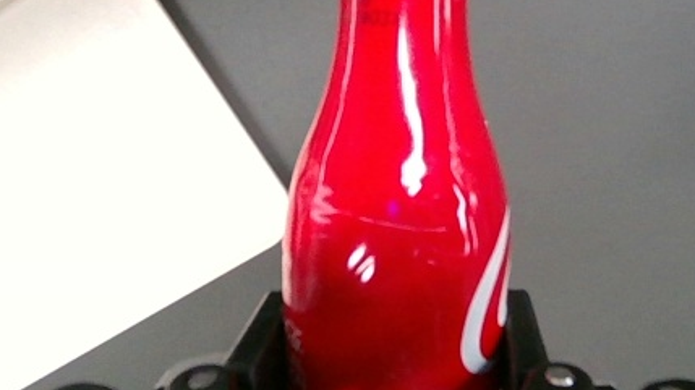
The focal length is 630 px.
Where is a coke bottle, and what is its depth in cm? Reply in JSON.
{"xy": [397, 251], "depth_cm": 11.8}
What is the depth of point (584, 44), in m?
0.474
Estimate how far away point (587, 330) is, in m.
0.523
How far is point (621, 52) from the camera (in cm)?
47.6
